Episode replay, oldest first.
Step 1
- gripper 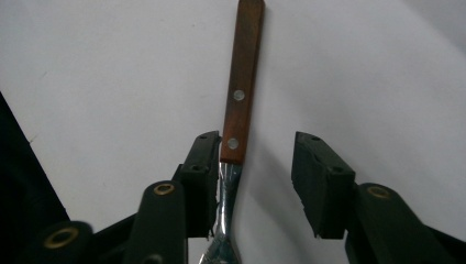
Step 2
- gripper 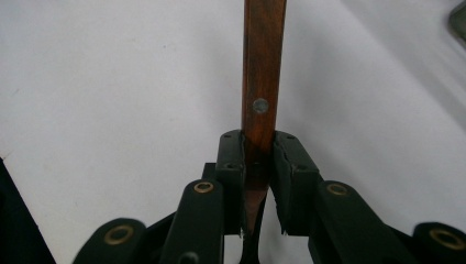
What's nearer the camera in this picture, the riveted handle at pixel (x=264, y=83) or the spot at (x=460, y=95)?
The riveted handle at pixel (x=264, y=83) sits closer.

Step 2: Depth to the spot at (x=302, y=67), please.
Around 14.0 cm.

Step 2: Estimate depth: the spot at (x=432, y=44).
It's 13.3 cm away.

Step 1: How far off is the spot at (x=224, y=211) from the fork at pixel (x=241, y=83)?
The distance is about 7.0 cm.

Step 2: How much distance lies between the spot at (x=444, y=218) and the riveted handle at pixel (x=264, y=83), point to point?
12.1 cm or so.

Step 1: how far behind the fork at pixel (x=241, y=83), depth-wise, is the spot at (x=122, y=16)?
I'd say 2.9 cm.

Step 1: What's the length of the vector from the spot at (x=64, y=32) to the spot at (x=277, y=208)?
That's roughly 18.3 cm.

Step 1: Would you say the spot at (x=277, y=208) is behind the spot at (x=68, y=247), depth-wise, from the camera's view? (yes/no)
Yes.

